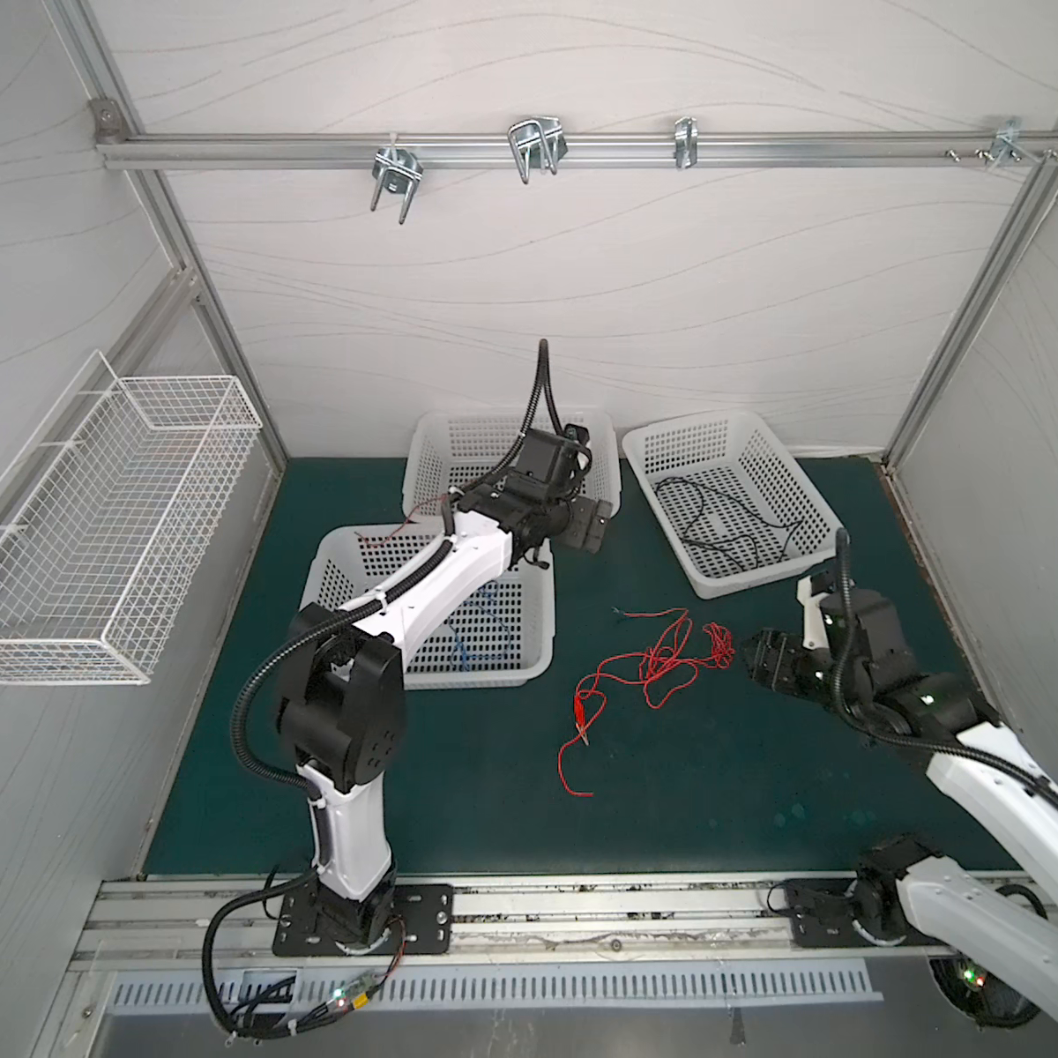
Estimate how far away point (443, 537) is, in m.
0.60
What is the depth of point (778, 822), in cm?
82.7
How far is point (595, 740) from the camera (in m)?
0.89
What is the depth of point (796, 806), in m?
0.84
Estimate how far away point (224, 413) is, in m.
0.74
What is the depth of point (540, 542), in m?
0.70
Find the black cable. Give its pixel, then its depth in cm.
(721, 520), 114.3 cm
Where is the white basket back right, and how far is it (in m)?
(725, 505), 1.171 m
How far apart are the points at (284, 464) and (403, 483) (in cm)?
33.8
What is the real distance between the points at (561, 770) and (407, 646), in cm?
44.2
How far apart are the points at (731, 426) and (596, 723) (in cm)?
61.7
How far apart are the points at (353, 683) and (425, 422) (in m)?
0.75
